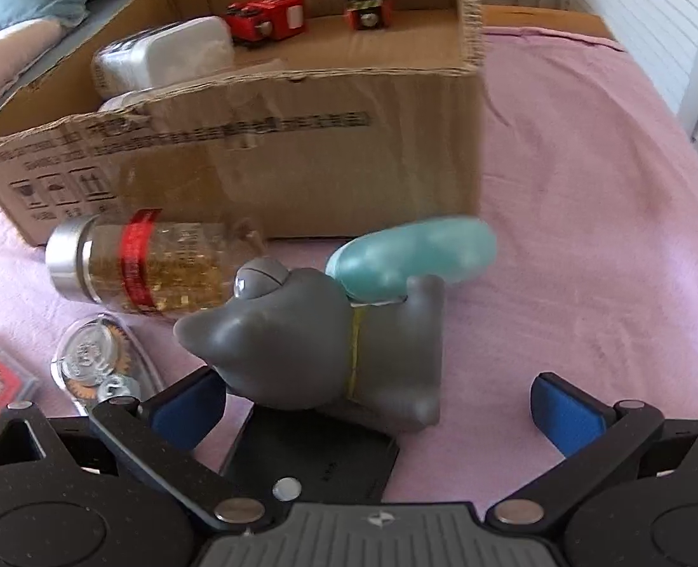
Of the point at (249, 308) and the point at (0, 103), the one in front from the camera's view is the point at (249, 308).
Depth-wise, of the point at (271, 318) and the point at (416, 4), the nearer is the point at (271, 318).
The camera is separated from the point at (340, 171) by 16 cm.
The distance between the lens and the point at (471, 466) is 14 cm.
